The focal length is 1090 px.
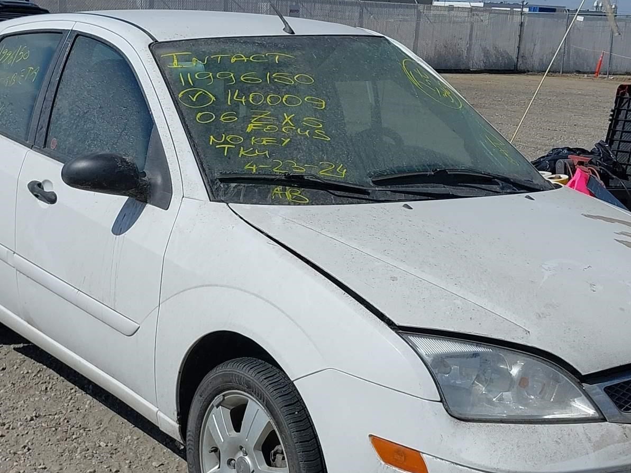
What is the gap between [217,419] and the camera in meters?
3.66

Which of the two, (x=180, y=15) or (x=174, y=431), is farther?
(x=180, y=15)

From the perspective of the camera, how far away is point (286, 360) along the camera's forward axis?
3331 millimetres

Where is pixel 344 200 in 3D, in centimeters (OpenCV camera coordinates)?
(10, -13, 396)

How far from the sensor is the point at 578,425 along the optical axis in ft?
10.2

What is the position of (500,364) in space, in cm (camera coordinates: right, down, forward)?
(53, 37, 315)

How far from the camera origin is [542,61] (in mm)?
40078

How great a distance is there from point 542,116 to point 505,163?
1706 centimetres

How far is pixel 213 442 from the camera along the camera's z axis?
12.1ft

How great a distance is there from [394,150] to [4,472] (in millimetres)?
2063

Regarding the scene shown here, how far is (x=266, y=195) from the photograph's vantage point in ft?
12.8

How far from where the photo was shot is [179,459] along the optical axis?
178 inches

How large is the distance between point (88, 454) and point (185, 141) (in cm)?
147

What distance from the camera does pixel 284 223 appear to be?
12.1 feet

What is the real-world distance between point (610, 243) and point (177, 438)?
172 centimetres

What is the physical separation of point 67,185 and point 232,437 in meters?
1.31

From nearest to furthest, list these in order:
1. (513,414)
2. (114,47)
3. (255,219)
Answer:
(513,414)
(255,219)
(114,47)

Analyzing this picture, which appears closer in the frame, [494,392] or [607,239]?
[494,392]

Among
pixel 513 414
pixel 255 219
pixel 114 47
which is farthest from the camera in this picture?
pixel 114 47

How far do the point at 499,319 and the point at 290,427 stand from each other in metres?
0.71

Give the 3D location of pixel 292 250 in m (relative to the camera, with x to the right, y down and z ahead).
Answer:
(-0.08, 0.05, 3.52)

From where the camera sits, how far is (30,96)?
16.2 feet

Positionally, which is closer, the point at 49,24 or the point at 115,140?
the point at 115,140
